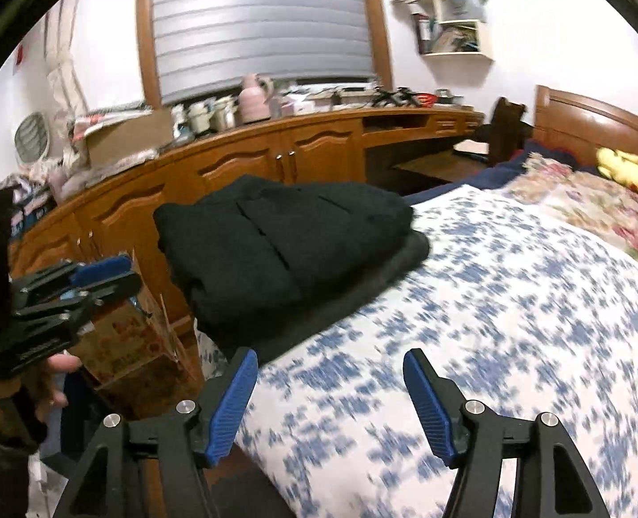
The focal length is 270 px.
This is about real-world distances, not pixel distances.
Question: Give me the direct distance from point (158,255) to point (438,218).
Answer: About 828 mm.

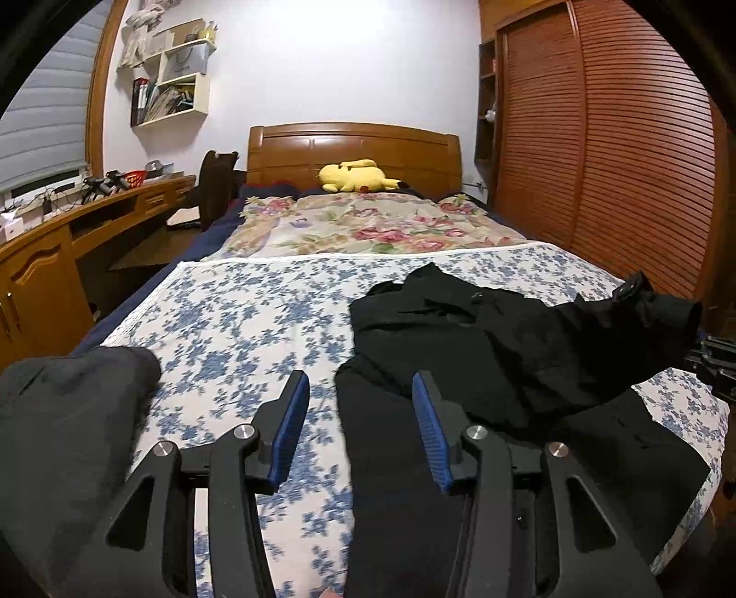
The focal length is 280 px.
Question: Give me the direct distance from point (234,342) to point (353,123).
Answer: About 1646 mm.

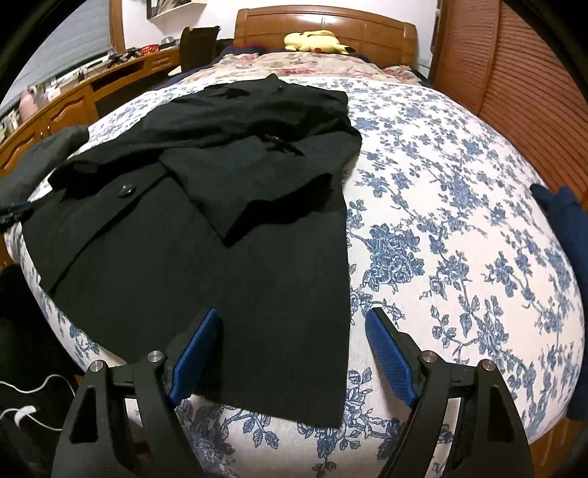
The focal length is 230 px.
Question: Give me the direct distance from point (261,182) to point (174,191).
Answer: About 90 mm.

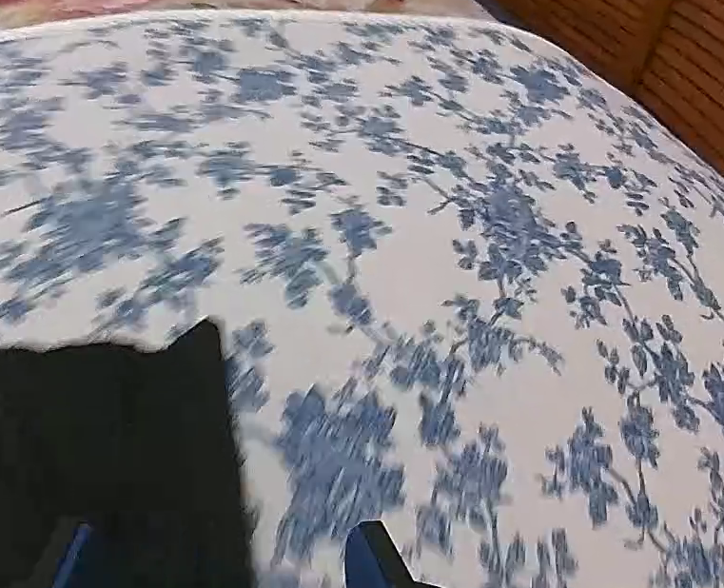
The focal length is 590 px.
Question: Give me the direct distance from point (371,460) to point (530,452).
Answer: About 63 mm.

